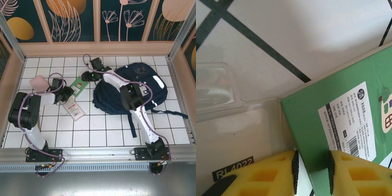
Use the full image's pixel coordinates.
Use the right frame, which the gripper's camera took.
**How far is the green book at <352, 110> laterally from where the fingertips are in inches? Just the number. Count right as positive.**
0.9

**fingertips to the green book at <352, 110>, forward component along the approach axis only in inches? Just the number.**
0.7

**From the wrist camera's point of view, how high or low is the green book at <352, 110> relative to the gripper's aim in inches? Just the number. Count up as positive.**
0.9

